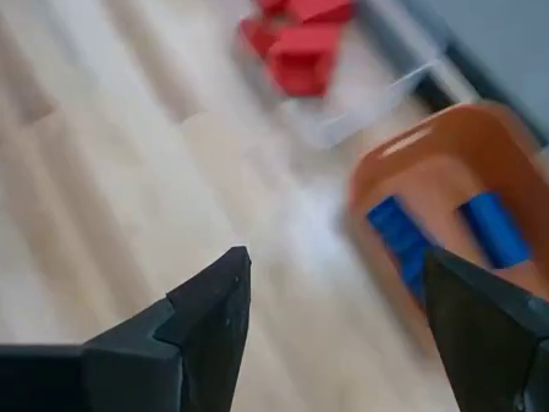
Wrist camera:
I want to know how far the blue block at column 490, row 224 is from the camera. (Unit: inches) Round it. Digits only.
13
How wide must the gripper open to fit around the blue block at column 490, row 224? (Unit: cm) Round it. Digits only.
3
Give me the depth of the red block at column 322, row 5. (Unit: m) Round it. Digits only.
0.39
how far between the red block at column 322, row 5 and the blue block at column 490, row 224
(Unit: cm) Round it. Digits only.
26
